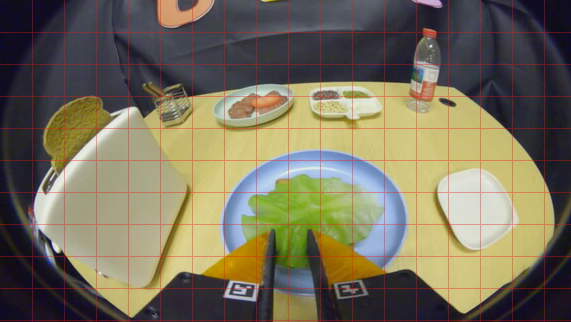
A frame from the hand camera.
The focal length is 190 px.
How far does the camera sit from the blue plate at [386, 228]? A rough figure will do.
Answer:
approx. 7 inches
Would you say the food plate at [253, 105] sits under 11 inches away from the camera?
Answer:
no
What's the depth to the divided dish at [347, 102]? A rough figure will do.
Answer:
approx. 16 inches
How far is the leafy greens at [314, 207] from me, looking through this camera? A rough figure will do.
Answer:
approx. 7 inches
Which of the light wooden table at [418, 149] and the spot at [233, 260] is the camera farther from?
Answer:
the light wooden table at [418, 149]
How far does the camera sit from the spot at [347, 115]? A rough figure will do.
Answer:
approx. 14 inches
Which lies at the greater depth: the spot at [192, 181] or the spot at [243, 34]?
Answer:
the spot at [243, 34]
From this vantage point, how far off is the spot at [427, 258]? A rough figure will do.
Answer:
approx. 5 inches
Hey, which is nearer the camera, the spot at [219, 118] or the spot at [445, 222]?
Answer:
the spot at [445, 222]
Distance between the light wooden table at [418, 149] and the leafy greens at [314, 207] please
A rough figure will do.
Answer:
approx. 9 inches
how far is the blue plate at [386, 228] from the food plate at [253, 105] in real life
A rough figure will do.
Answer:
approx. 16 inches
